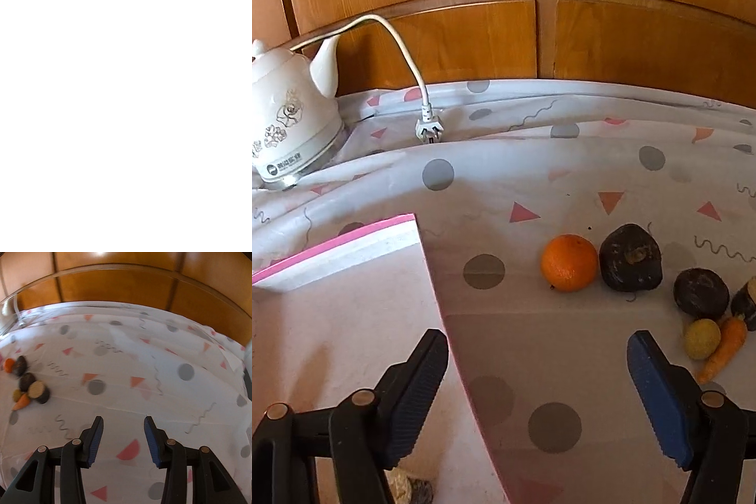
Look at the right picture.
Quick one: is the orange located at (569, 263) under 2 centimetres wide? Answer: No.
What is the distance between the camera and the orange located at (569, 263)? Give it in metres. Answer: 0.204 metres.
